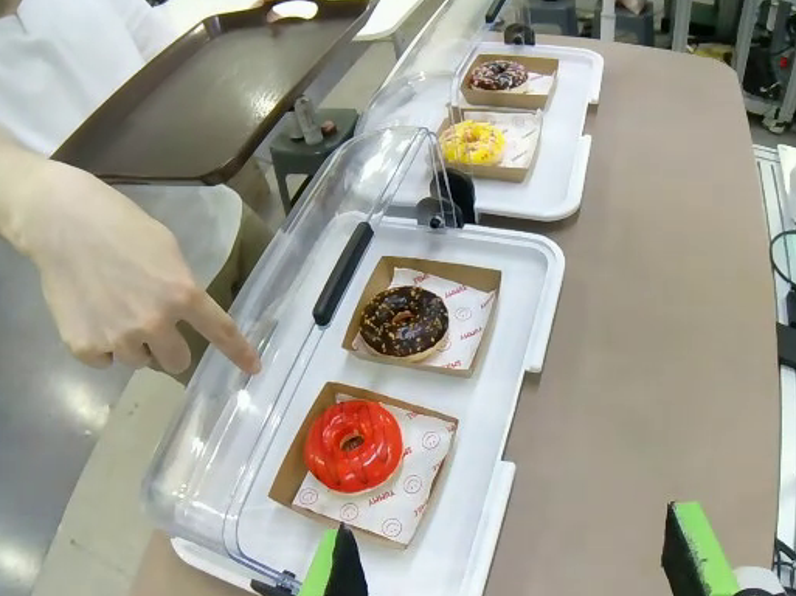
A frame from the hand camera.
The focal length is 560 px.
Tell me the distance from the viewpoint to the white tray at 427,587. Roughly 45.3 cm.
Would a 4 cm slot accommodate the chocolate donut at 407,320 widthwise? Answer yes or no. No.
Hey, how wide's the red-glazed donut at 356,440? Roughly 9.1 cm.
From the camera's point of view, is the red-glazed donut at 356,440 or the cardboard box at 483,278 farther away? The cardboard box.
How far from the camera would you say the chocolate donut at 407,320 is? Roughly 57.7 cm.
